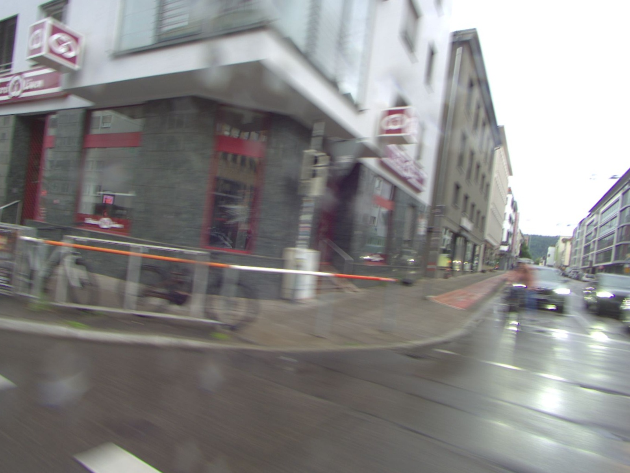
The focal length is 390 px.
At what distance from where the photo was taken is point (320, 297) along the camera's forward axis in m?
9.09

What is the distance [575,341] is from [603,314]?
8917 mm

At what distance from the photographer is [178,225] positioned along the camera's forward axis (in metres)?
7.63

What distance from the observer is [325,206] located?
40.8 feet

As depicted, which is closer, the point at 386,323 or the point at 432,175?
the point at 386,323

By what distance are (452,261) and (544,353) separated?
20.9 meters

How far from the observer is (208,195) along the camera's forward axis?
778 centimetres

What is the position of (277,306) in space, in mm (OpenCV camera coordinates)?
(-713, 1281, 7370)

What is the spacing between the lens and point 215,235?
791cm

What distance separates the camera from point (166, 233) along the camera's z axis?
7.79 meters

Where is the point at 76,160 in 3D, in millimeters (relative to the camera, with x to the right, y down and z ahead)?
(-5977, -1833, 9501)

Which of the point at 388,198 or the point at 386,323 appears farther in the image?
the point at 388,198

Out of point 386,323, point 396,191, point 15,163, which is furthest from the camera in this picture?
point 396,191

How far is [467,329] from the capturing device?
8.67 m

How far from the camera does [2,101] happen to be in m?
11.3

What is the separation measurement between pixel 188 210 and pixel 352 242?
546cm

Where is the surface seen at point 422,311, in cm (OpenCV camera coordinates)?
(265, 178, 972)

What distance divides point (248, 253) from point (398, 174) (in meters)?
8.27

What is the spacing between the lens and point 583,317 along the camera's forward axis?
13.6m

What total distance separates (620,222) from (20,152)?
9156cm

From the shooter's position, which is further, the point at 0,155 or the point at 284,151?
the point at 0,155

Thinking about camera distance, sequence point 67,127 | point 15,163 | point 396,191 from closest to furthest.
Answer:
point 67,127, point 15,163, point 396,191

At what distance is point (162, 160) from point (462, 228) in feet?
77.7
